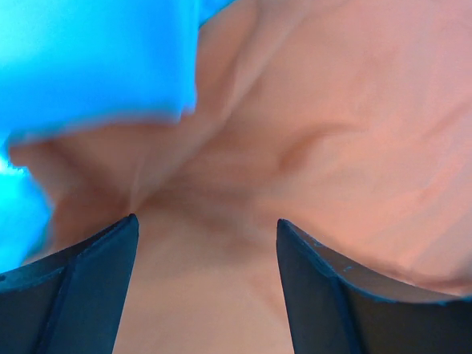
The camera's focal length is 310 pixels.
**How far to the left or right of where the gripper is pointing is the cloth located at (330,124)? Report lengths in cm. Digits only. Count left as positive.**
-7.9

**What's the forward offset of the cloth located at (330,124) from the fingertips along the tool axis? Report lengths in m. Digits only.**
0.083

